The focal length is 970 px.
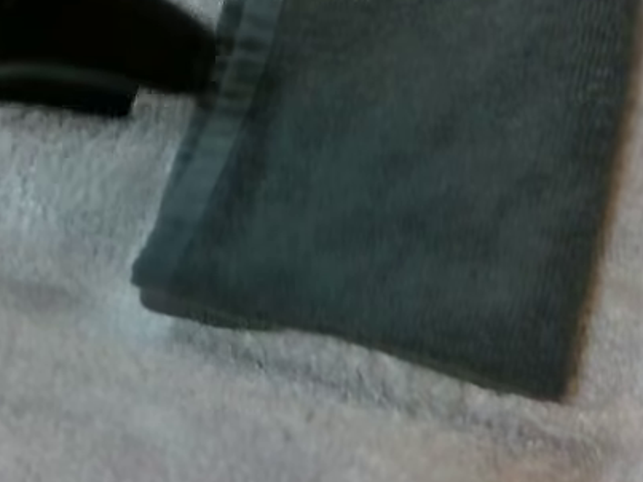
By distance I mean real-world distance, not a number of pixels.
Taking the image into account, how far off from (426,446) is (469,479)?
0.02 meters

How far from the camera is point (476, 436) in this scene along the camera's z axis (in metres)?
0.29

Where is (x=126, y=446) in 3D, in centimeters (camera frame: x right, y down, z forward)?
(-6.0, 6.3, 29.6)

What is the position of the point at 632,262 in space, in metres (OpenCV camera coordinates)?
(0.093, 0.007, 0.299)

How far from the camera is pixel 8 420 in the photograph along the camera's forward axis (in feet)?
0.99

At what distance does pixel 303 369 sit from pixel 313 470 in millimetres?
31

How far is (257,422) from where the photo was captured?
11.58 inches

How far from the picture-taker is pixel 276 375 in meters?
0.30

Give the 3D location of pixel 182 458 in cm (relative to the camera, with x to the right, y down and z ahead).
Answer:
(-4.3, 6.7, 29.3)

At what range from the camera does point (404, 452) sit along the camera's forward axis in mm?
288

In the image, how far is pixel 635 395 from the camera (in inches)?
11.33

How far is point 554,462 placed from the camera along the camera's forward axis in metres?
0.28

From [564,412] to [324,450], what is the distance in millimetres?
71

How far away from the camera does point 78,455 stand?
295mm

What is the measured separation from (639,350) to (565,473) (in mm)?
43

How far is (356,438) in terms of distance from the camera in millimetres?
290

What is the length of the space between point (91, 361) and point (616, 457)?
0.16 meters

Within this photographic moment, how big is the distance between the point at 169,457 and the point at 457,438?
0.286ft
